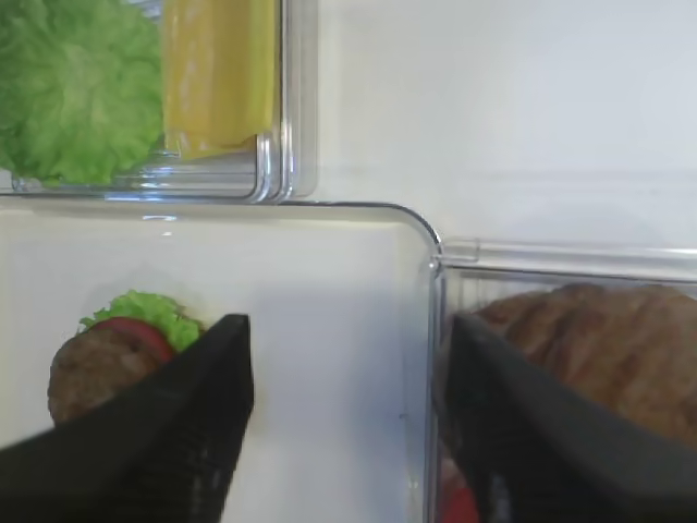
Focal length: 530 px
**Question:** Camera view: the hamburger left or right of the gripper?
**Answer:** For the hamburger, it's left.

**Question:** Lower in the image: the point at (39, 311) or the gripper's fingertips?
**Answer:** In the image, the gripper's fingertips appear lower than the point at (39, 311).

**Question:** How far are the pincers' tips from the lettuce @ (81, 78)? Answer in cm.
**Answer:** The fingertips are 29.5 centimetres from the lettuce @ (81, 78).

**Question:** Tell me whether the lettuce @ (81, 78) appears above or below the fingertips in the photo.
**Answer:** The lettuce @ (81, 78) appears above the fingertips in the photo.

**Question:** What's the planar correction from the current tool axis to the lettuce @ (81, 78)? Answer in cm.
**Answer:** Aligning the claw with the lettuce @ (81, 78) in the gripper frame takes 16.2 centimetres left and 4.8 centimetres up.

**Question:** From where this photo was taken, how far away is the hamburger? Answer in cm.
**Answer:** It's 31.5 centimetres away.

